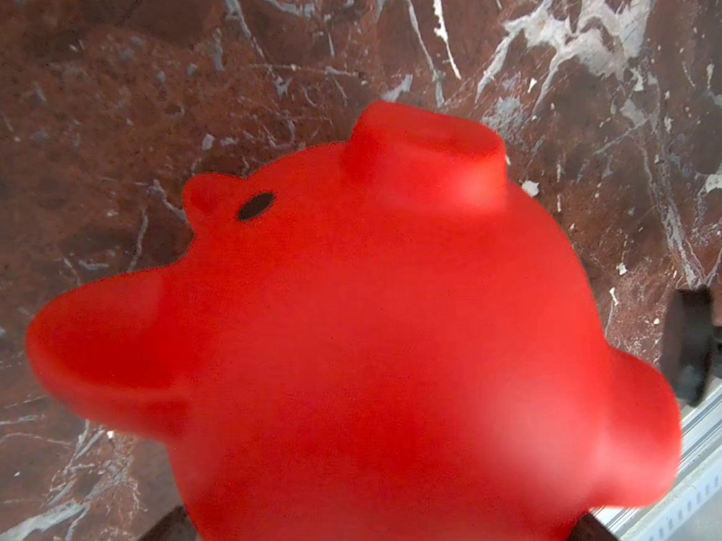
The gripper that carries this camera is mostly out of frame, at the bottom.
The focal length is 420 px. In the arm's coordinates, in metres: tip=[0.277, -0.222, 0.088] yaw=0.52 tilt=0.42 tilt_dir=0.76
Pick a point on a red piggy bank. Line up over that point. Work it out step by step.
Red piggy bank: pixel (387, 396)
Where the gripper would land: (375, 531)
Error right in the picture ≈ -0.003 m
Error up in the picture ≈ 0.042 m
Picture right, in the arm's axes = (cos(yaw), sin(yaw)) = (cos(0.52), sin(0.52)) = (0.868, 0.497)
Picture up, in the arm's axes = (-sin(yaw), cos(yaw)) = (-0.497, 0.868)
Move = error right × picture right + error up × picture up = -0.003 × (0.868, 0.497) + 0.042 × (-0.497, 0.868) = (-0.023, 0.035) m
New position = tip + move = (0.277, -0.222) + (-0.023, 0.035) = (0.254, -0.187) m
Distance to move = √((-0.023)² + 0.035²) = 0.042 m
Lined up to begin with (within 0.02 m)? 0.042 ≥ 0.02, so no
